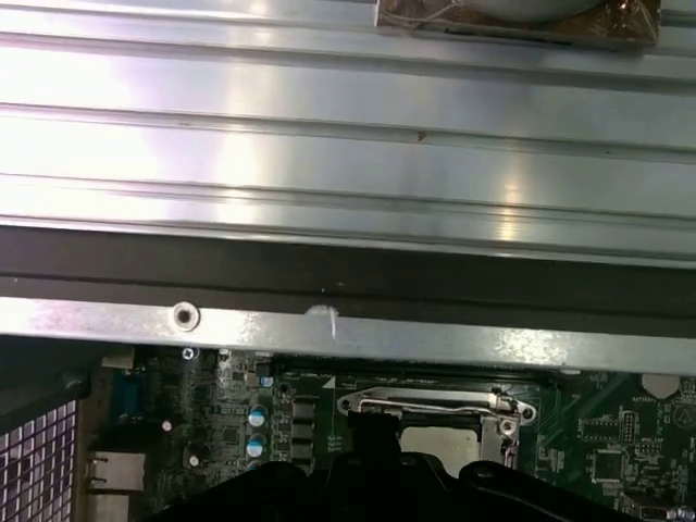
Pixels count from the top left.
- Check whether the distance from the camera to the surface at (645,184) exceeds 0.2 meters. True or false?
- True.
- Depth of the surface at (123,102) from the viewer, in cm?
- Approximately 24.1 centimeters.
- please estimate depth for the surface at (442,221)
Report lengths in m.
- Approximately 0.251 meters.
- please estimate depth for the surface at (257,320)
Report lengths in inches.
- Approximately 2.9 inches.
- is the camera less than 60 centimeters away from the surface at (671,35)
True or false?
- True.
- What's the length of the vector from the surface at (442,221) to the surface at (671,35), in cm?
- Approximately 17.6 centimeters.
